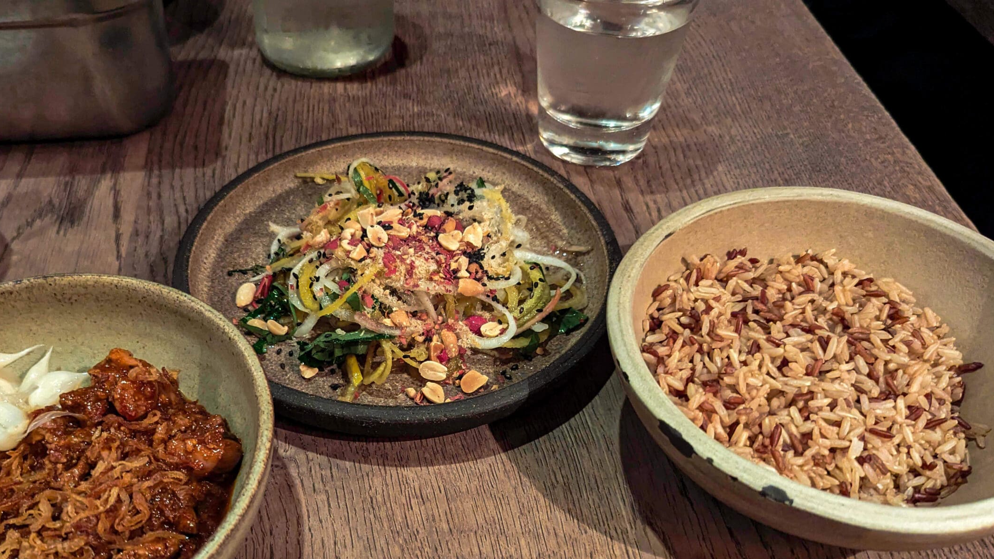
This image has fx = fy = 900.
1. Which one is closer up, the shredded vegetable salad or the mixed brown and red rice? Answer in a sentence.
Of the two, the shredded vegetable salad and the mixed brown and red rice, the one nearest the camera is the mixed brown and red rice.
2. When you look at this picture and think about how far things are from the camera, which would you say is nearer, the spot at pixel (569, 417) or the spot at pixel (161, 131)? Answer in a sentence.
Looking at the spot at pixel (569, 417) and the spot at pixel (161, 131), the camera sits closer to the spot at pixel (569, 417).
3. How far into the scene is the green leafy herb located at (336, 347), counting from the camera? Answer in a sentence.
From the look of it, the green leafy herb located at (336, 347) is 39.7 cm from the camera.
